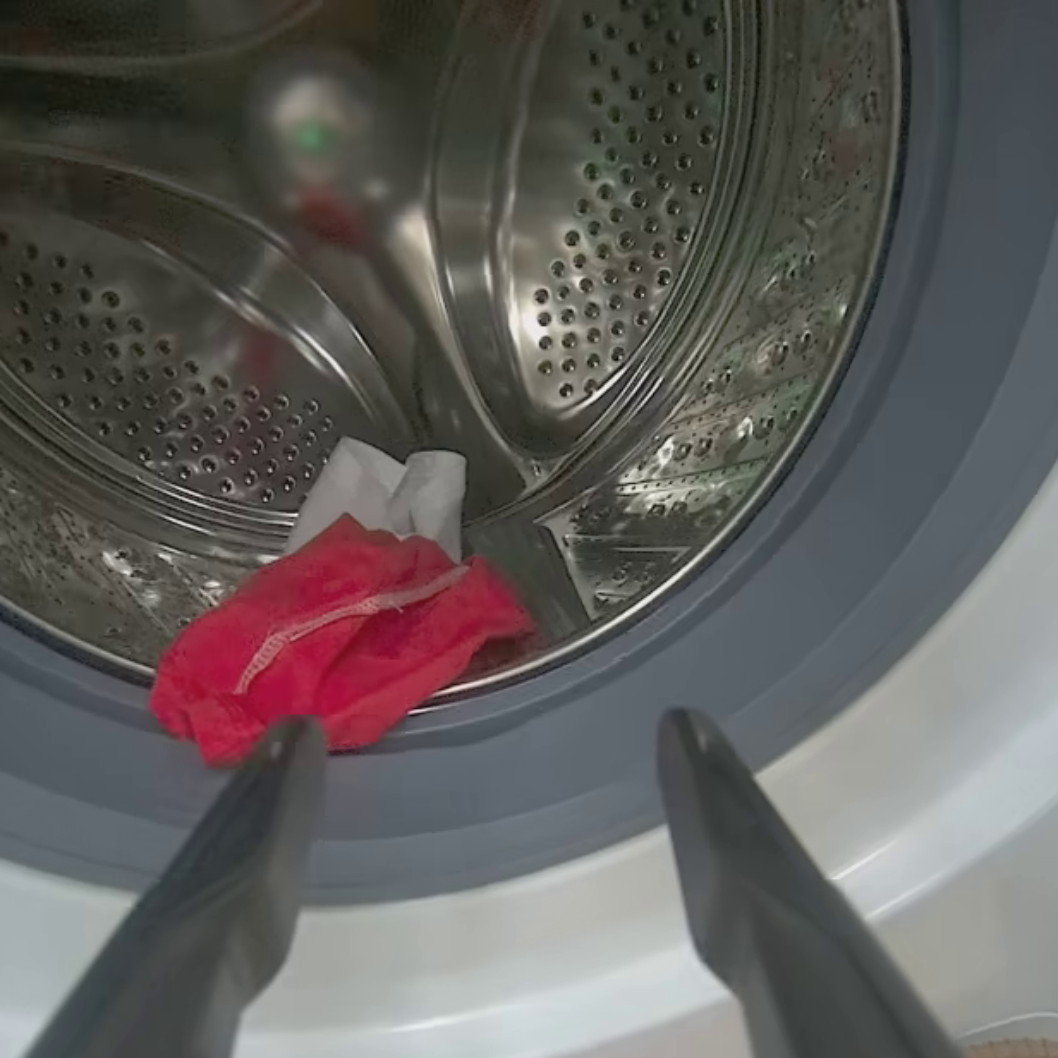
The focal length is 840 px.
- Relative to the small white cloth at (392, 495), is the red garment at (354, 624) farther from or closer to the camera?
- closer
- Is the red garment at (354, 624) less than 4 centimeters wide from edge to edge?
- no
